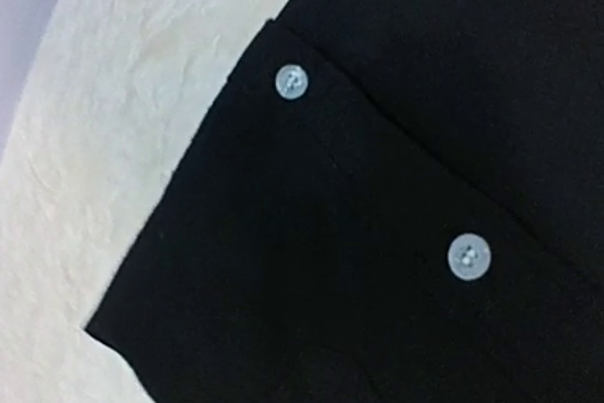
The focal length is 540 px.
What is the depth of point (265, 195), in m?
0.185
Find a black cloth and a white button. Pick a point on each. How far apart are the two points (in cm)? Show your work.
Black cloth: at (557, 43), depth ≈ 13.6 cm
White button: at (468, 256), depth ≈ 14.0 cm
Offset across the image ≈ 6.5 cm
Depth offset = 14.0 − 13.6 = 0.4 cm
Total distance = √(offset across the image² + depth offset²) = √(6.5² + 0.4²) = 6.5 cm
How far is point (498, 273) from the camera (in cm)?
13.4
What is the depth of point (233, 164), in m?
0.194
